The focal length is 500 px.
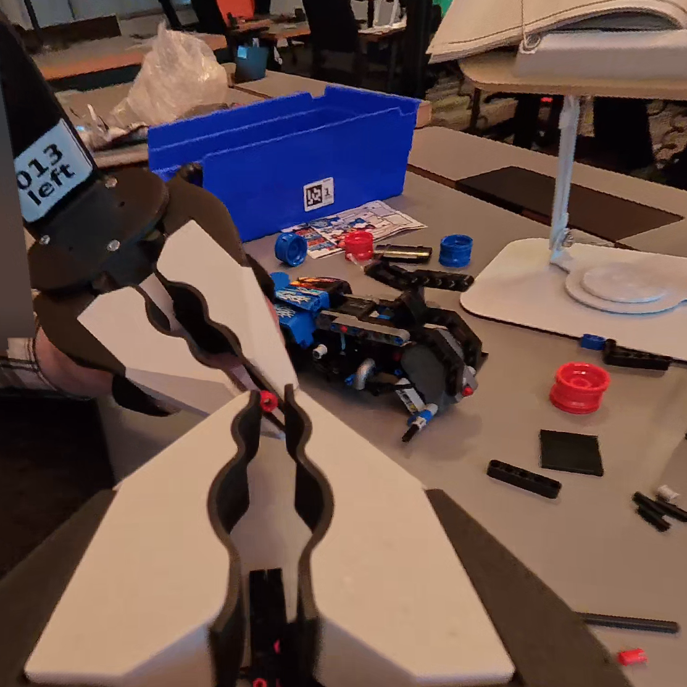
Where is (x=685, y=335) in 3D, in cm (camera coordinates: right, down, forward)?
(24.5, 0.3, 41.9)

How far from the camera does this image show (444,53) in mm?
458

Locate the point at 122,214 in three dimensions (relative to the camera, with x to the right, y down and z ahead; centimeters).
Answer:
(-9.9, -5.4, 22.0)

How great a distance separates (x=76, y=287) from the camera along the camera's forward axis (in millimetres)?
202

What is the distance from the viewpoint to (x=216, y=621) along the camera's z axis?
2.40 inches

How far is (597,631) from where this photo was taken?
8.78 inches

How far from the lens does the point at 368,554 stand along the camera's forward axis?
77 millimetres

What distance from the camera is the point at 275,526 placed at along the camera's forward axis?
26.9cm

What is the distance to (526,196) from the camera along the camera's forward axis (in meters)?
0.69

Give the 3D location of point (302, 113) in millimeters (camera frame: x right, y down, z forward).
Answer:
(-76, -326, 820)

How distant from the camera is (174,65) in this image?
1.00 metres

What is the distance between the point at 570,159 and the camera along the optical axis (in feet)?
1.56
